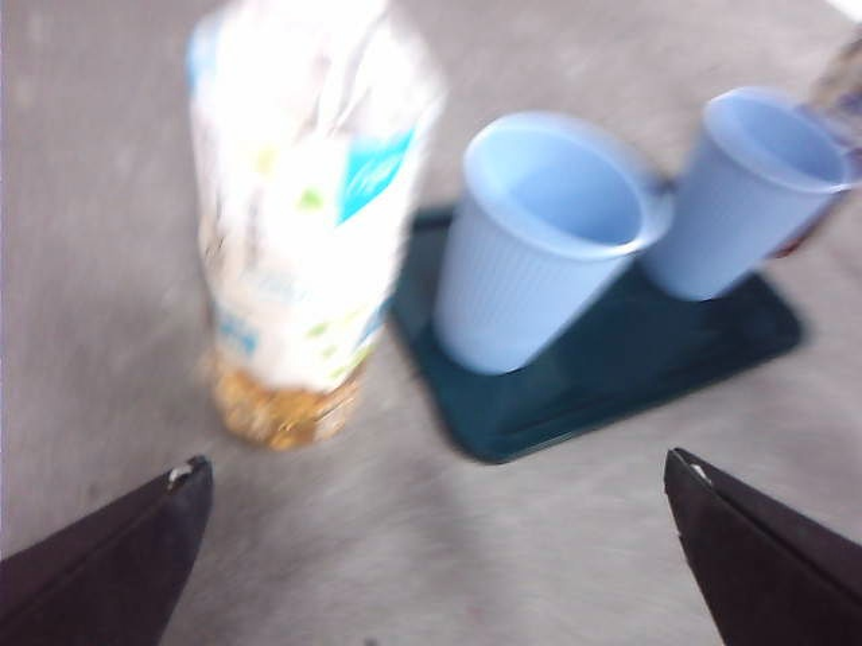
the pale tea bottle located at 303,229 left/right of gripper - Left.
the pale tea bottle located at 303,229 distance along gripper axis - 0.06 m.
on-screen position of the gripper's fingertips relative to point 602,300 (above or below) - Below.
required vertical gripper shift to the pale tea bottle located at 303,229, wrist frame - 0.04 m up.
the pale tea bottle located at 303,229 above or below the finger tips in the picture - Above.
